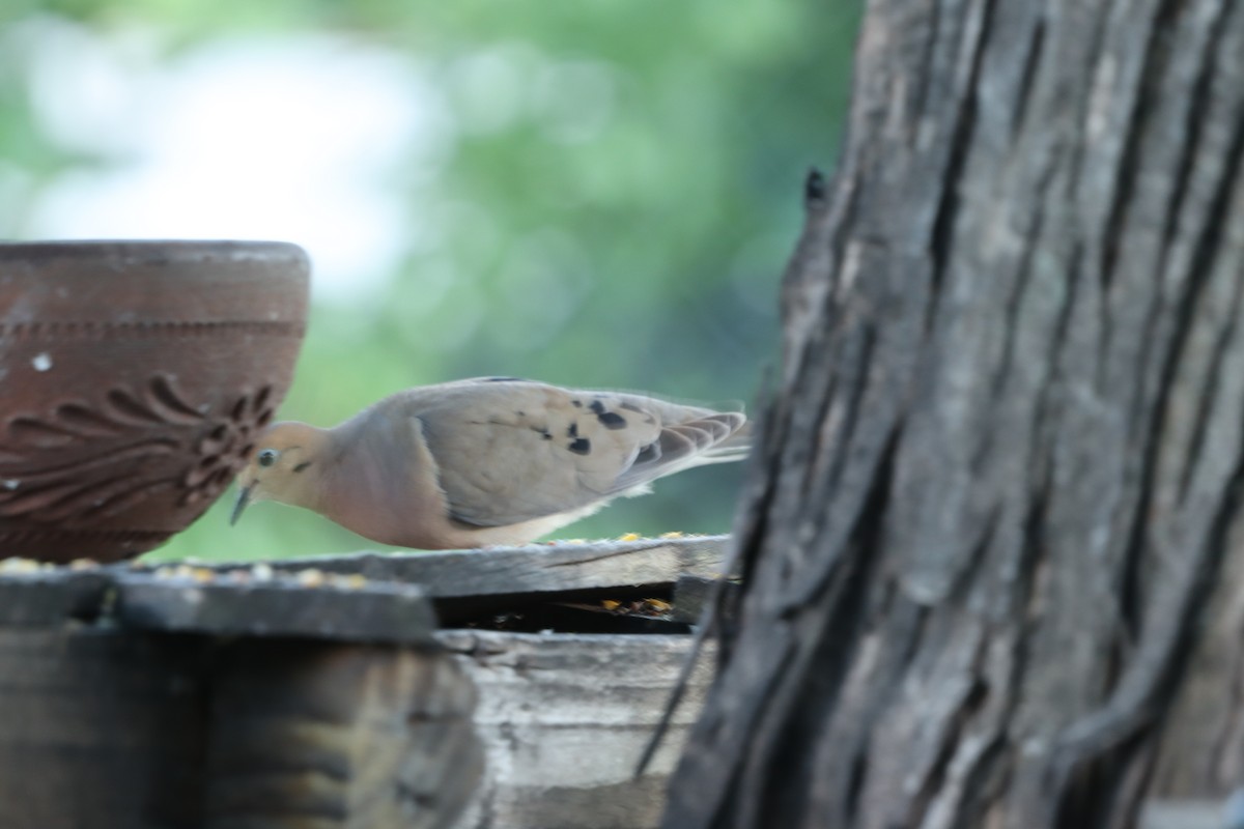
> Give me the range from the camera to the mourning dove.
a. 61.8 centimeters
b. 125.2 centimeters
b. 125.2 centimeters
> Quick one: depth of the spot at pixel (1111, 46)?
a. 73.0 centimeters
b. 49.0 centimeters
a. 73.0 centimeters
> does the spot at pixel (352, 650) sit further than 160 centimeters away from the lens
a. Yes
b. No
b. No
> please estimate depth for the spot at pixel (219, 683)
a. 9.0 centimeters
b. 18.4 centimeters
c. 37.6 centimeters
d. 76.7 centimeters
d. 76.7 centimeters
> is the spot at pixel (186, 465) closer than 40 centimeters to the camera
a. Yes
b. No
b. No
